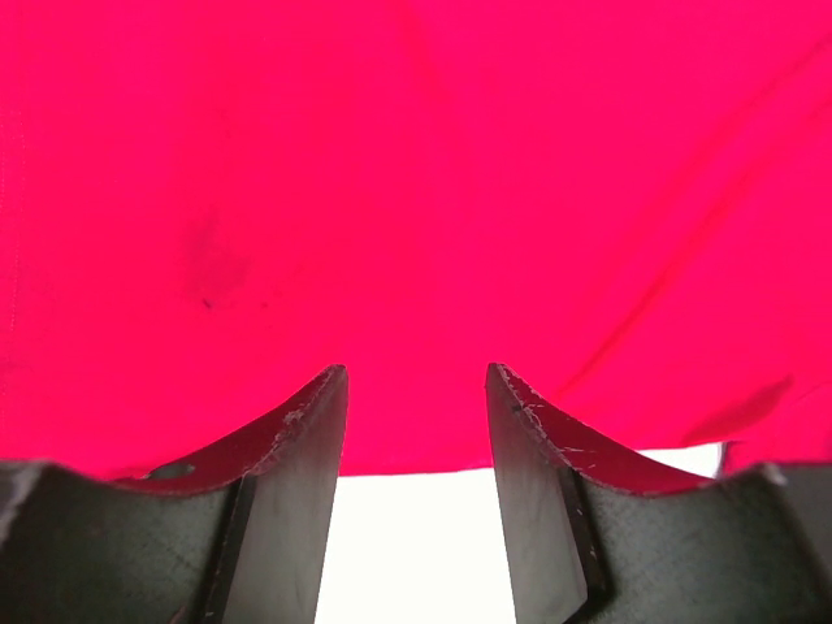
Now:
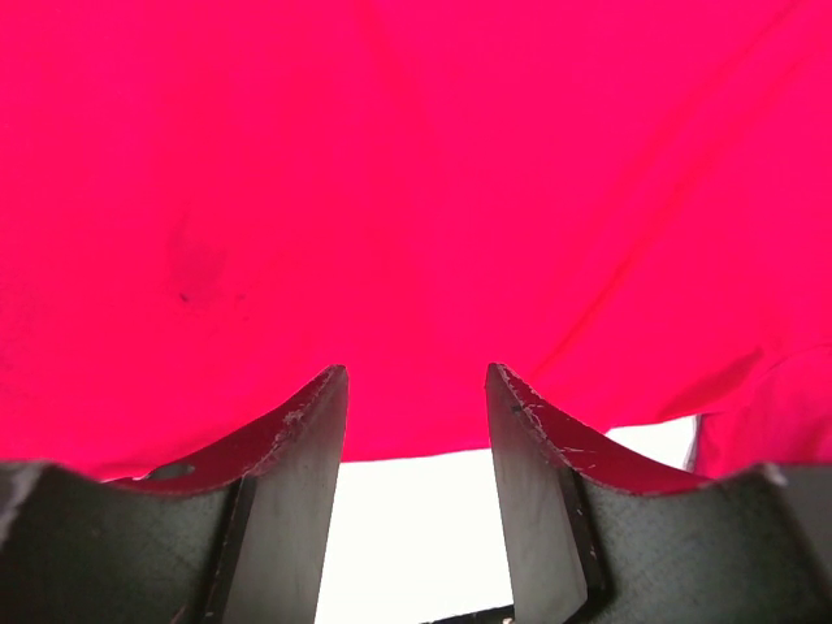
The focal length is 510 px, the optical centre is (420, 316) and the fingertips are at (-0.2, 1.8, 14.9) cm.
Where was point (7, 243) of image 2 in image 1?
[29, 243]
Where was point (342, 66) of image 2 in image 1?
[374, 71]
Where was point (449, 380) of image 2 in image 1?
[459, 395]
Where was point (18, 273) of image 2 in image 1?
[39, 273]
